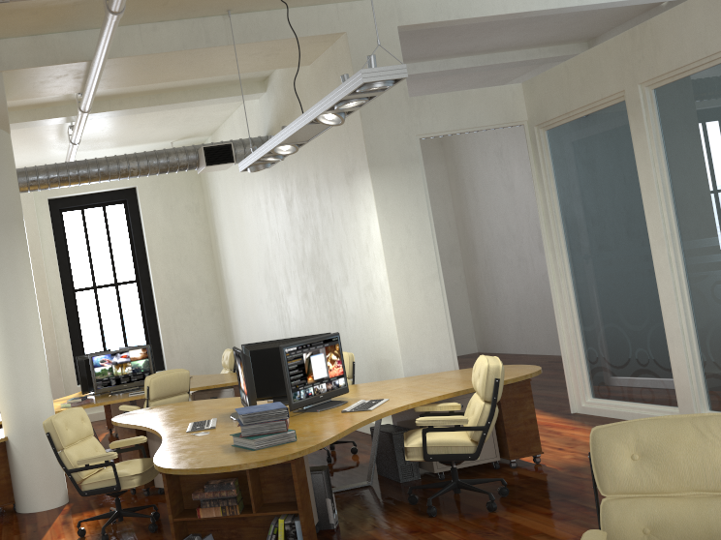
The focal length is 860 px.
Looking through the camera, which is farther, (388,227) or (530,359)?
(530,359)

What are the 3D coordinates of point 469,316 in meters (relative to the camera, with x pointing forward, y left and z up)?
(16.96, -1.95, -0.88)

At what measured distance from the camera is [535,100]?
9.35 m

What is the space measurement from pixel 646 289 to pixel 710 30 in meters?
2.27

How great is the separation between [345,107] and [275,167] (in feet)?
17.6

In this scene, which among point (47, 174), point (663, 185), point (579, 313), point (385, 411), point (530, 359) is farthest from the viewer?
point (530, 359)

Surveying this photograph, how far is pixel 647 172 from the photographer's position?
26.7 feet

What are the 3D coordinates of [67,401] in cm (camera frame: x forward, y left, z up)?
(969, 341, -156)

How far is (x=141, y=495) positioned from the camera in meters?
7.80

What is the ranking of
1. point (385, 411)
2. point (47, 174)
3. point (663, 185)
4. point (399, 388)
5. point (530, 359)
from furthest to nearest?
1. point (530, 359)
2. point (47, 174)
3. point (663, 185)
4. point (399, 388)
5. point (385, 411)

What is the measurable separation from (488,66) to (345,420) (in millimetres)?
7760

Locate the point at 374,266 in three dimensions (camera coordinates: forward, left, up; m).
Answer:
(9.03, -0.13, 0.03)

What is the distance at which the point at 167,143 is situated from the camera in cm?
1404

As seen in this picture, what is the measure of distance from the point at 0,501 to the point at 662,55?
6.93m

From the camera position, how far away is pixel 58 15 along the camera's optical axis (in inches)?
287

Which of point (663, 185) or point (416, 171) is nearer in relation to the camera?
point (663, 185)

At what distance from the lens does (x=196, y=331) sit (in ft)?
49.0

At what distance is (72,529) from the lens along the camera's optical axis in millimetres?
6779

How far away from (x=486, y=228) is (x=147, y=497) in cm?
974

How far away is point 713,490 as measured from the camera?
3377 mm

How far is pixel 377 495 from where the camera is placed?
6.89 m

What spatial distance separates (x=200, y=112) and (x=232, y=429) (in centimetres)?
701

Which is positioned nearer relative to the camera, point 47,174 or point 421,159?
point 421,159
